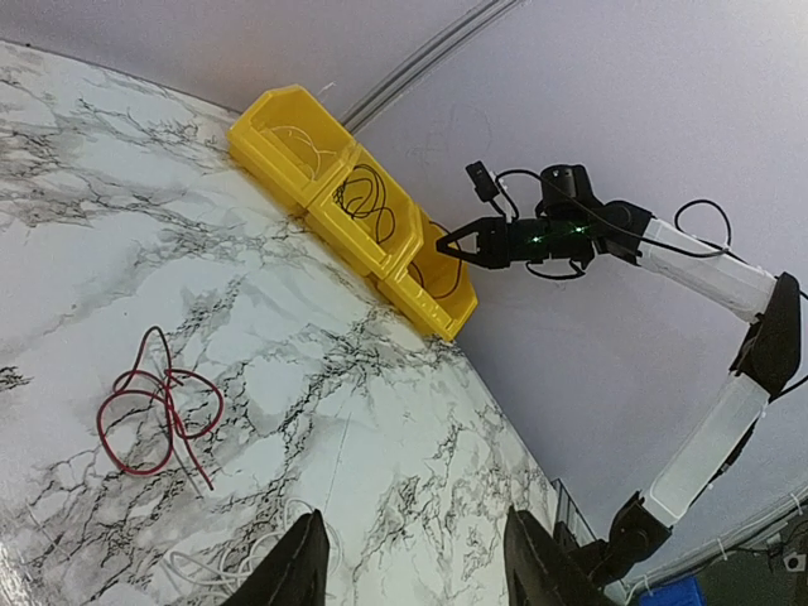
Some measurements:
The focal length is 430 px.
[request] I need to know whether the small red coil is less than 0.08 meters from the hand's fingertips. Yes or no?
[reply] no
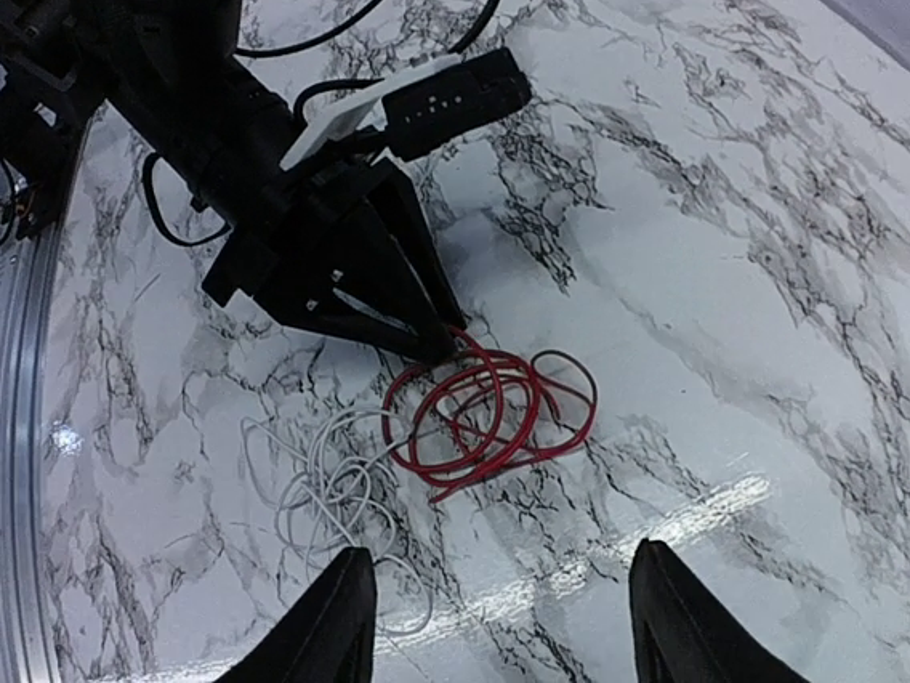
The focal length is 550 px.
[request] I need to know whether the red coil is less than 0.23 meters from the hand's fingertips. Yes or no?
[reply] yes
